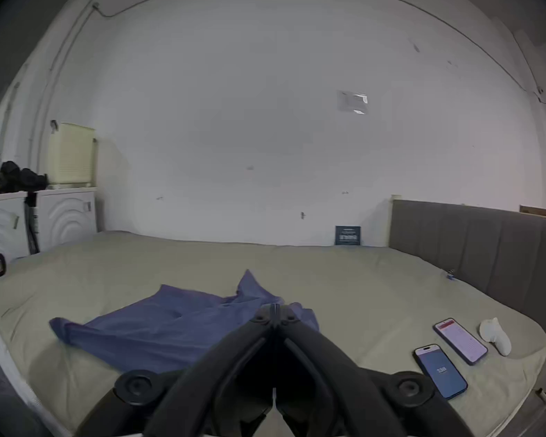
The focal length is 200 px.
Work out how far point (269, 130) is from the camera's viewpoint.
Approximately 116.2 centimeters.
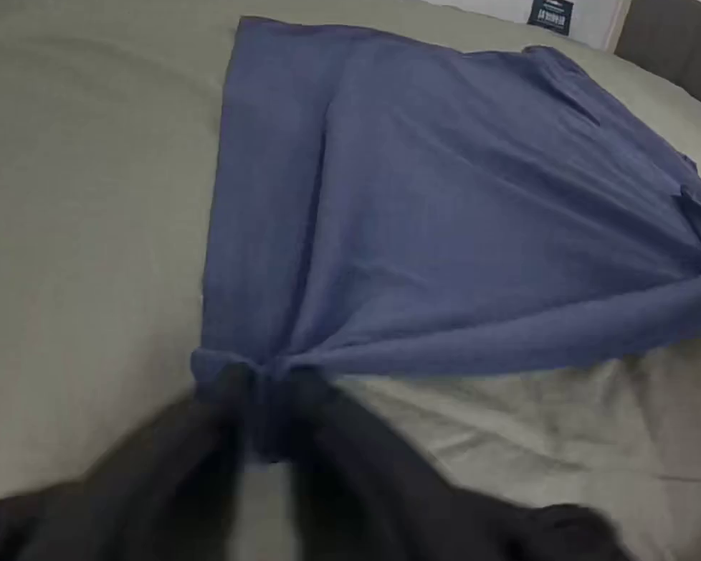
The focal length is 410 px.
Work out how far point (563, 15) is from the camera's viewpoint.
Approximately 105.7 centimeters.
